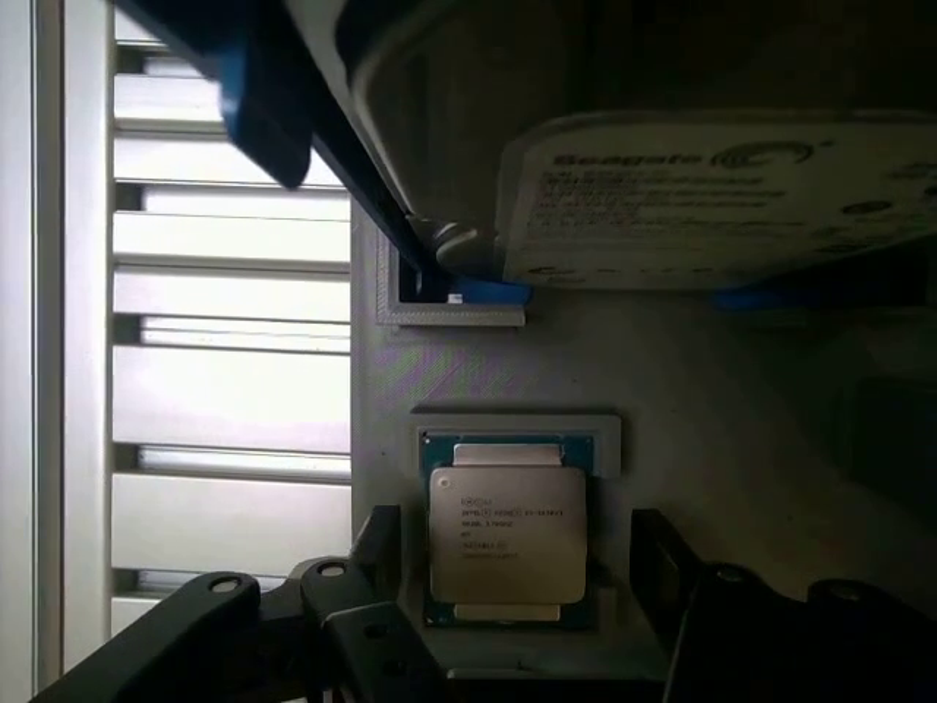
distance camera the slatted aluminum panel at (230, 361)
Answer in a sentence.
That's 17.3 cm.
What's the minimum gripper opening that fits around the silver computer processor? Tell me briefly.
Maybe 4.1 cm.
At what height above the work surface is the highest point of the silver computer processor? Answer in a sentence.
It reaches 1.8 cm.
